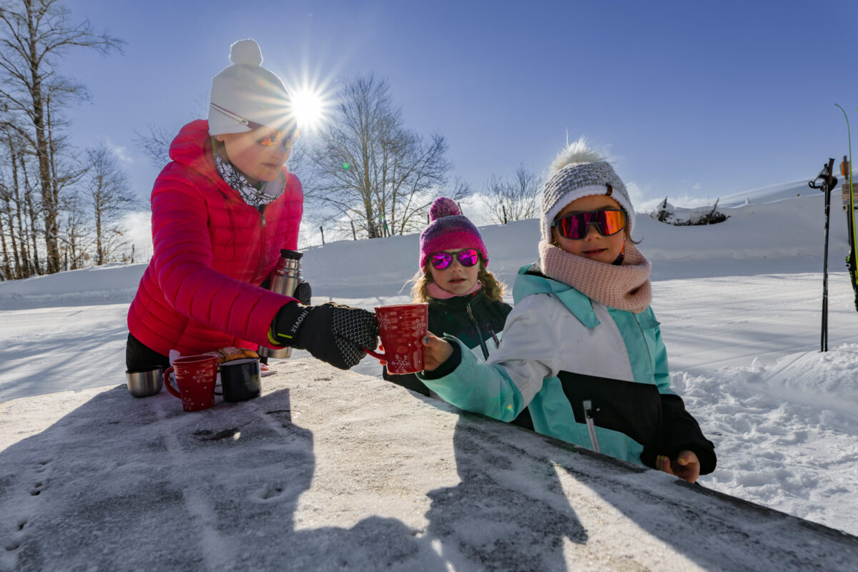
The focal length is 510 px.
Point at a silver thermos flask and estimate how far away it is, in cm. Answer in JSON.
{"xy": [286, 288], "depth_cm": 145.2}
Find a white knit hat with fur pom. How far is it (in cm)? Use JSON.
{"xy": [580, 183], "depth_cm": 114.2}
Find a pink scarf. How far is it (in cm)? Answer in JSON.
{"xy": [601, 276], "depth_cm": 106.2}
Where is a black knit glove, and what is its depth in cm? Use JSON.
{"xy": [327, 332], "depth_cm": 86.7}
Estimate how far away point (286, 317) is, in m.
0.91
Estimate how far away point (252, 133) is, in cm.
131.5
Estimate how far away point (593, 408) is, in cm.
101.2
